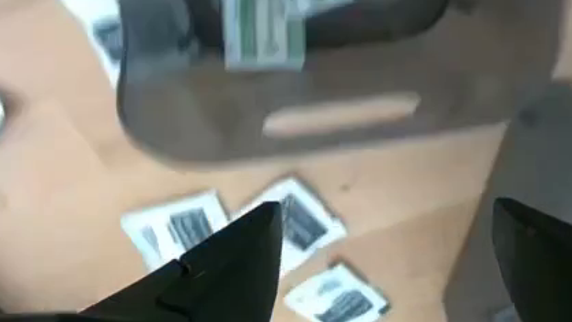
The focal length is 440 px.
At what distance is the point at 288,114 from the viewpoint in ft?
0.743

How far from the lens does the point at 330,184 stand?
0.814 ft

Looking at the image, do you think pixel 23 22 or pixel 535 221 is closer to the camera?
pixel 535 221

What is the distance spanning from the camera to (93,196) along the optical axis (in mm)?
254

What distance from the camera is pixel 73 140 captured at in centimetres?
23.7

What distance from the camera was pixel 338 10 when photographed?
0.199m

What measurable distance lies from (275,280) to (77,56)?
0.542 ft

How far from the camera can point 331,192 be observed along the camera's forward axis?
9.87 inches

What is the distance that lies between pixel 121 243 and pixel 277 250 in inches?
7.62

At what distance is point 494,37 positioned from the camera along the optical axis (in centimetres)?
20.3

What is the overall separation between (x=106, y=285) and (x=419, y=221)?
0.193 meters

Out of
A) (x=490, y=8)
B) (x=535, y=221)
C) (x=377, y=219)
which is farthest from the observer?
(x=377, y=219)

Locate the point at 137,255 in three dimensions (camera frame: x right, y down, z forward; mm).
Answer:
(-85, 55, 275)

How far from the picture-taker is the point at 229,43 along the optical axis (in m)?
0.198

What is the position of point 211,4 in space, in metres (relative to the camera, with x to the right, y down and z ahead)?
(-0.033, -0.070, 0.200)

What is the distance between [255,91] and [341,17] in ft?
0.181

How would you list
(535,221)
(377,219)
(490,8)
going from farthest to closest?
1. (377,219)
2. (490,8)
3. (535,221)

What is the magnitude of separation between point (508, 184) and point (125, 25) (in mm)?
215

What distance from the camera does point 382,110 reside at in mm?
224

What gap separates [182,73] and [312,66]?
62mm

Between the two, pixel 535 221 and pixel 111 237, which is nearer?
pixel 535 221

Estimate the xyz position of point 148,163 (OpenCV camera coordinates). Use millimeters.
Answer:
(-71, 1, 243)
